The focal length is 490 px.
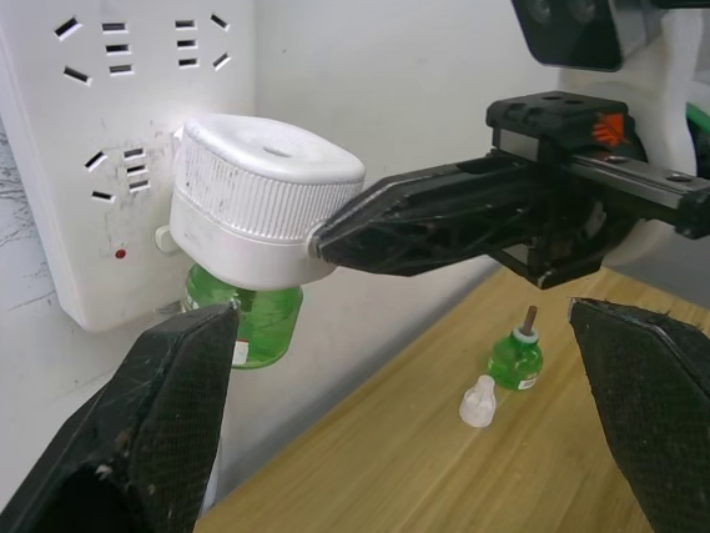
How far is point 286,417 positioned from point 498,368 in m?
0.18

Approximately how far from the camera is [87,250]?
6.98 inches

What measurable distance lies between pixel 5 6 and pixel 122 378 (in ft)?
0.39

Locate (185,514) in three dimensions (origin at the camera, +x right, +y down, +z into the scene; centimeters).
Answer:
(-2.5, 3.6, 7.1)

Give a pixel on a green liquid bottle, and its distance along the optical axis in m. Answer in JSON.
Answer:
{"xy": [250, 323], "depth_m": 0.169}

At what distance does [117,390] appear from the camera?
66 mm

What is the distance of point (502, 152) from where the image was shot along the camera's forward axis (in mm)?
159

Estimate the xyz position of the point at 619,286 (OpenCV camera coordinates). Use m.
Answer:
(0.303, 0.023, 0.549)

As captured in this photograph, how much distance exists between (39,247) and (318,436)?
0.24 m

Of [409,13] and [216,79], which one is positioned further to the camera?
[409,13]

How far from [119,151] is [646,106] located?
169 millimetres

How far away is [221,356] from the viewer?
0.09 metres

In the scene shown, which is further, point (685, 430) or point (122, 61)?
point (122, 61)

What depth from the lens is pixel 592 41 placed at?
0.424ft

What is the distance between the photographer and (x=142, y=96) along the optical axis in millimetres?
167

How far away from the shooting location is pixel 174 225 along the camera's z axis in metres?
0.16

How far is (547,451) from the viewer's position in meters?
0.36

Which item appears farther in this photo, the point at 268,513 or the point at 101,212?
the point at 268,513

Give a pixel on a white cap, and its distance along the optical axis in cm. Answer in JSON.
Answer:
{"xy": [478, 403], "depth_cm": 37.0}
